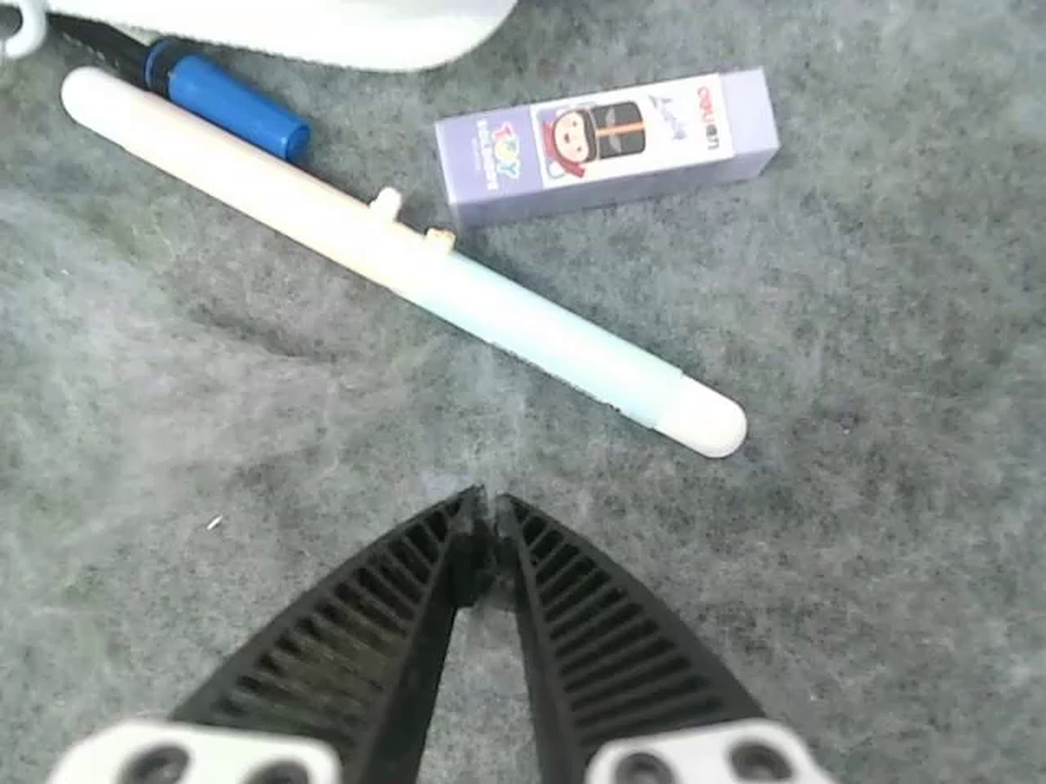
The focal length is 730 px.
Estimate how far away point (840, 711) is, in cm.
13.2
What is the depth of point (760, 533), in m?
0.14
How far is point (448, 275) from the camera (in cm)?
13.5
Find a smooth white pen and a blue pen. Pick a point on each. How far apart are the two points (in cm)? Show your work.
Smooth white pen: at (357, 236), depth ≈ 13.6 cm
Blue pen: at (165, 66), depth ≈ 14.3 cm
Gap in the image plane ≈ 5.2 cm
Depth gap = 14.3 - 13.6 = 0.7 cm
Total distance = √(gap in the image plane² + depth gap²) = √(5.2² + 0.7²) = 5.2 cm
